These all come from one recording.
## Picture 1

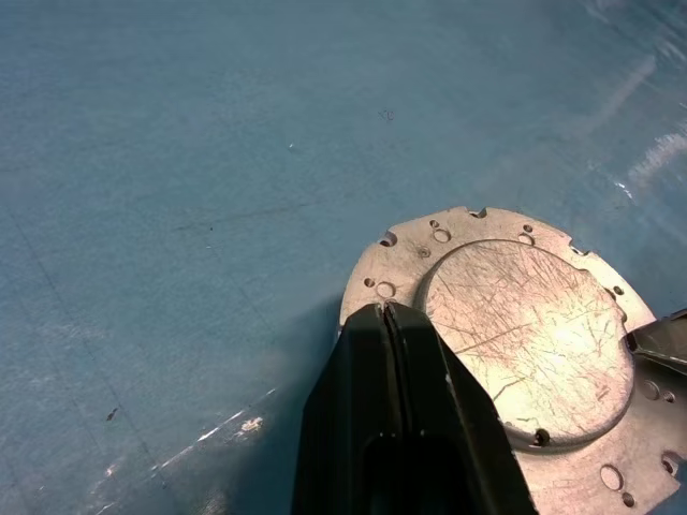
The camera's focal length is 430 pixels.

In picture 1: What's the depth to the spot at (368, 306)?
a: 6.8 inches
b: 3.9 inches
b
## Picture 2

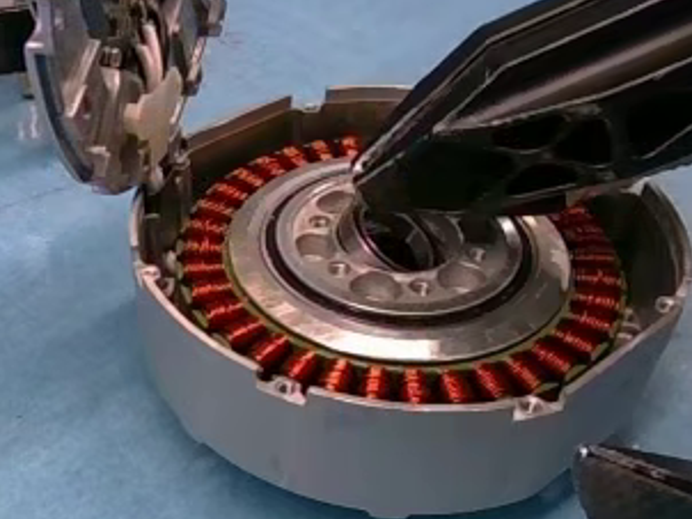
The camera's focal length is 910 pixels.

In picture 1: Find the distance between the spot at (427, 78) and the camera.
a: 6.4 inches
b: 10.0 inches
b
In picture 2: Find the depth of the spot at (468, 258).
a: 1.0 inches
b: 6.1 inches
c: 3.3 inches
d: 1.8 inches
b
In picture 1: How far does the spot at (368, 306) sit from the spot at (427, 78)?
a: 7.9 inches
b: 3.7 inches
a
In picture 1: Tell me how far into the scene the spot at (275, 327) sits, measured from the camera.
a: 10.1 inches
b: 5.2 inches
b
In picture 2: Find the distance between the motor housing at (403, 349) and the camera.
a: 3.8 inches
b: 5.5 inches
b
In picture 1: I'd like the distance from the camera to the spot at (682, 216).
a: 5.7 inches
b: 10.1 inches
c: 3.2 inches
b
